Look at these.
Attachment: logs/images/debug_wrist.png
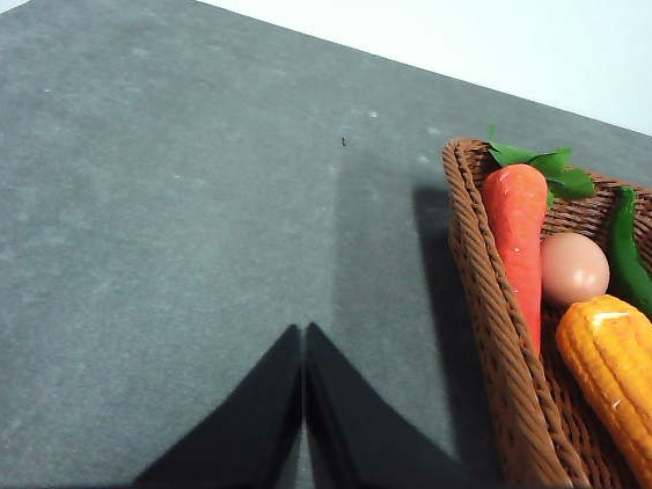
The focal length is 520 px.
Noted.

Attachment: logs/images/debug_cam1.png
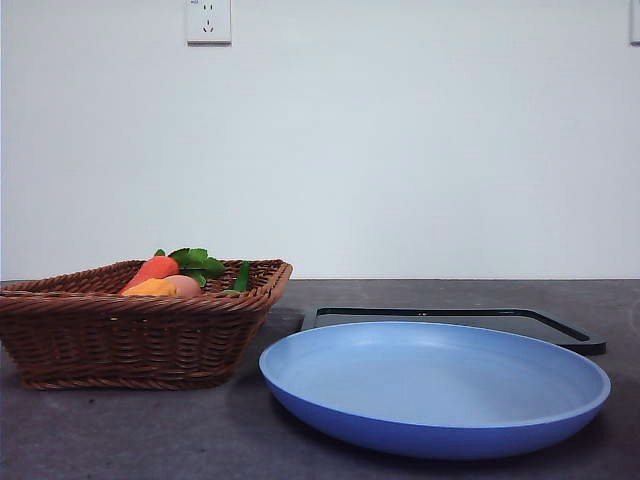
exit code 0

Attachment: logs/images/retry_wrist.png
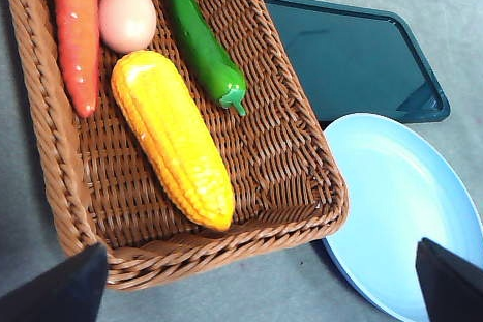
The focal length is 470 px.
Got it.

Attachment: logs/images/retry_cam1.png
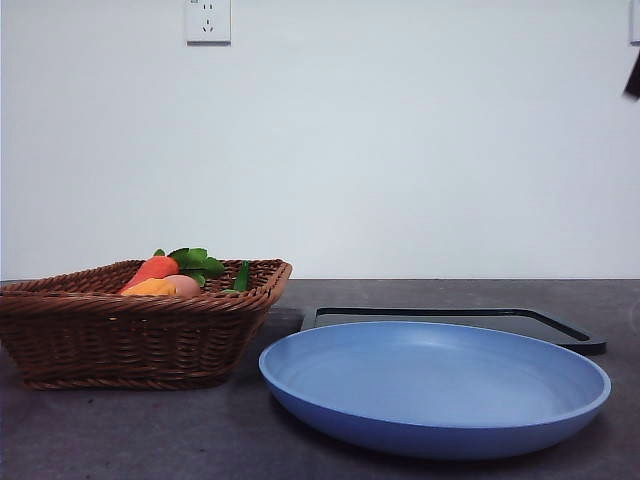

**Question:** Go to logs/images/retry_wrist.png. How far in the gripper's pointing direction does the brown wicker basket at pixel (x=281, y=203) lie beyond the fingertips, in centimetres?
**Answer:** 21.4 cm

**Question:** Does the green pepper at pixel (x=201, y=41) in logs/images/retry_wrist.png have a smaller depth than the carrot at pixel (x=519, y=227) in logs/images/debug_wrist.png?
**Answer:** no

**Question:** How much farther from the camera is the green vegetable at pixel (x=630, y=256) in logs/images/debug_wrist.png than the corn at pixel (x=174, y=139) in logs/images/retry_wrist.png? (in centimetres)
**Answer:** 6.0 cm

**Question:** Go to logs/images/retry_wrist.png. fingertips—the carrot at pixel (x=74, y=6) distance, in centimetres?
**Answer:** 26.8 cm

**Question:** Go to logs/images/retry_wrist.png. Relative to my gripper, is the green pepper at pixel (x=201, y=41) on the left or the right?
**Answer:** left

